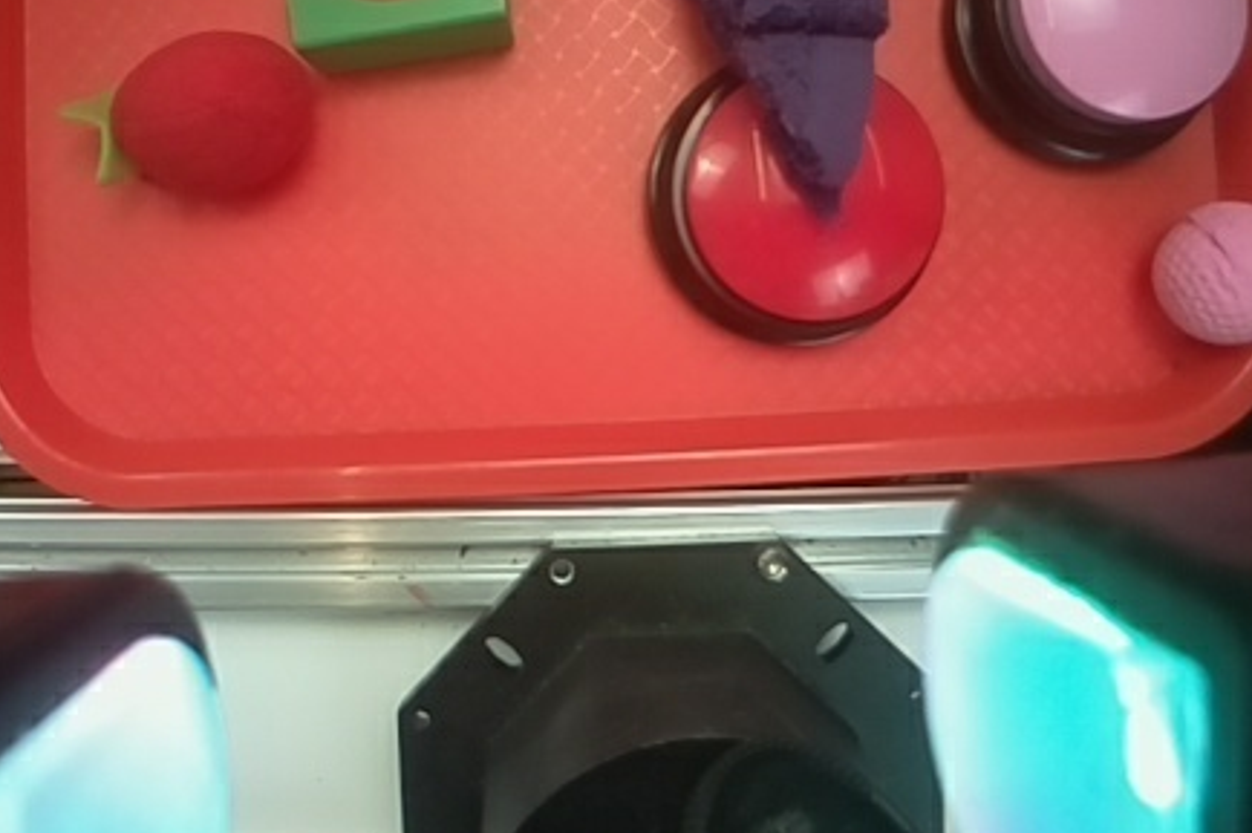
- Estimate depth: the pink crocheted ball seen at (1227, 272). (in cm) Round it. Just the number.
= 27
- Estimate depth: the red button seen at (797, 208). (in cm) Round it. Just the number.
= 25
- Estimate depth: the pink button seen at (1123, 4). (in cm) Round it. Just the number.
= 26
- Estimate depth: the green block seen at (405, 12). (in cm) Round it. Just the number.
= 26
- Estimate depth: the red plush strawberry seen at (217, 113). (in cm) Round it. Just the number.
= 25
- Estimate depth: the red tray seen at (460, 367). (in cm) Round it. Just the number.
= 28
